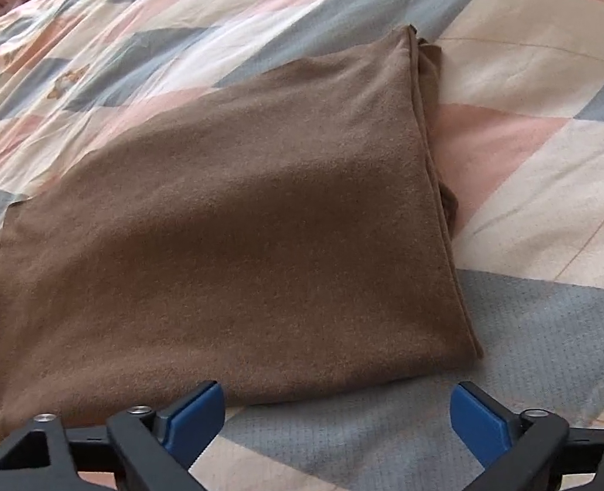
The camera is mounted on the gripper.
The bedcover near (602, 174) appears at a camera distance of 20.3 centimetres.
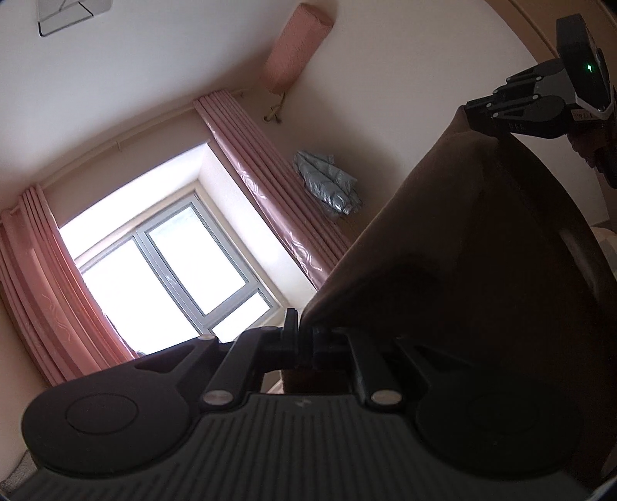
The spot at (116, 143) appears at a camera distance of 199.9 centimetres.
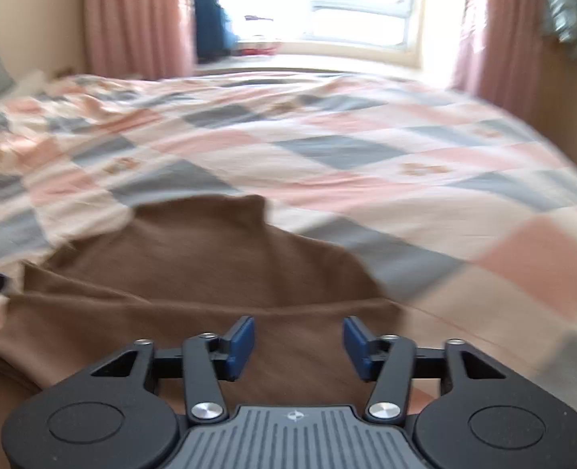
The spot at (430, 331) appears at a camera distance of 20.9 centimetres.
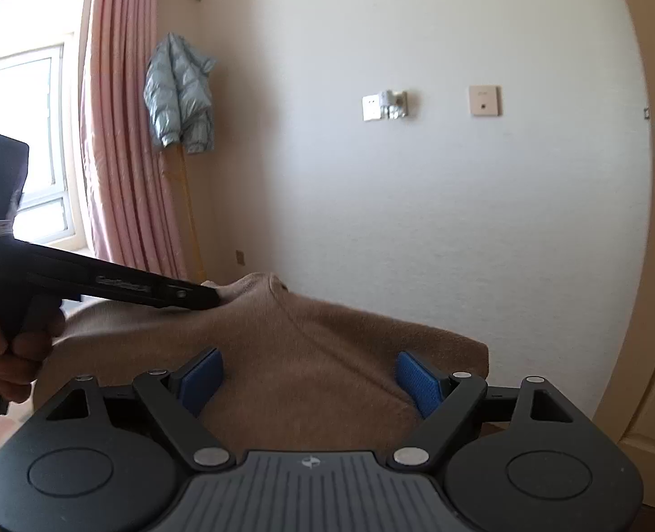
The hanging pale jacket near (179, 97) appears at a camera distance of 138.4 centimetres.
